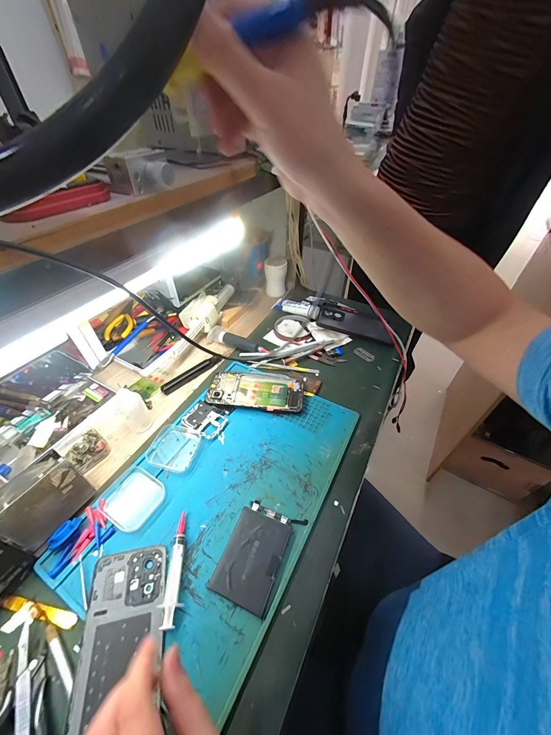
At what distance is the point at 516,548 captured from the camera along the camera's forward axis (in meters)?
0.256

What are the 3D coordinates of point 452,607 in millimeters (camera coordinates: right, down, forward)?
(178, 239, 283)

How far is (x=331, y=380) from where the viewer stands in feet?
1.689

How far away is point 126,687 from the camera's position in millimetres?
189

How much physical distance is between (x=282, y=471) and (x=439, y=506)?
1.067 m

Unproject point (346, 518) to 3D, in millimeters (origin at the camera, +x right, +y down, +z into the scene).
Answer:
(88, 186, 350)

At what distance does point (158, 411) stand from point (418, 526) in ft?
3.769

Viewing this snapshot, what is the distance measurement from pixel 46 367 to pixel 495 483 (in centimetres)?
141.6

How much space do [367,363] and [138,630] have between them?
48.8 cm

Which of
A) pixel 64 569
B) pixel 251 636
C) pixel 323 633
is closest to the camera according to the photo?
pixel 251 636

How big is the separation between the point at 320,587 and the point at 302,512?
75 millimetres

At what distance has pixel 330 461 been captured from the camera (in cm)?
40.0

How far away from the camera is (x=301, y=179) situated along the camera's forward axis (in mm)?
207

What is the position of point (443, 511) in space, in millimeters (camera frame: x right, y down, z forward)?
(669, 573, 1125)

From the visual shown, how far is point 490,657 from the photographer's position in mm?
224

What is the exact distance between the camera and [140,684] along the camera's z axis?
7.53 inches

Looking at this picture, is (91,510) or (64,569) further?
(91,510)

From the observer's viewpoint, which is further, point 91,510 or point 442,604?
point 91,510

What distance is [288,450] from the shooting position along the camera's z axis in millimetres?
414

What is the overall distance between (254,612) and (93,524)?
0.687 ft

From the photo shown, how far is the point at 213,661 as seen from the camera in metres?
0.260

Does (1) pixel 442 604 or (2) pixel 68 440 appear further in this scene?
(2) pixel 68 440

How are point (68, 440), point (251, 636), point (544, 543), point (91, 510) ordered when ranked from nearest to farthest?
1. point (544, 543)
2. point (251, 636)
3. point (91, 510)
4. point (68, 440)
